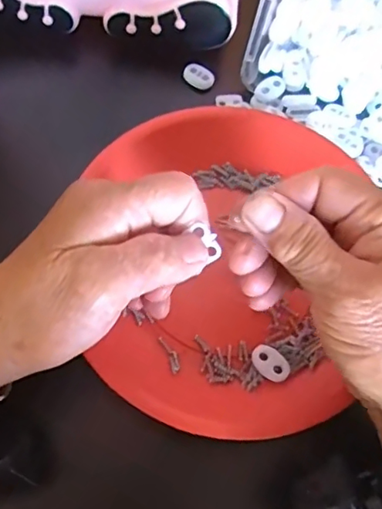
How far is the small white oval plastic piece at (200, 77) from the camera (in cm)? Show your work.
Opposite edges: (184, 68), (213, 85)
Physical size ≈ 2.4 cm
Size in the image = sqrt((213 - 184)^2 + (85 - 68)^2) = 34 px
Focal length ≈ 540 px
Depth = focal length * physical size / size in the image = 540 * 2.4 / 34 = 38.1 cm
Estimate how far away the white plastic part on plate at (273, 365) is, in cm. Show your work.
Opposite edges: (255, 348), (286, 379)
Physical size ≈ 2.5 cm
Size in the image = sqrt((286 - 255)^2 + (379 - 348)^2) = 44 px
Depth = focal length * physical size / size in the image = 540 * 2.5 / 44 = 30.7 cm
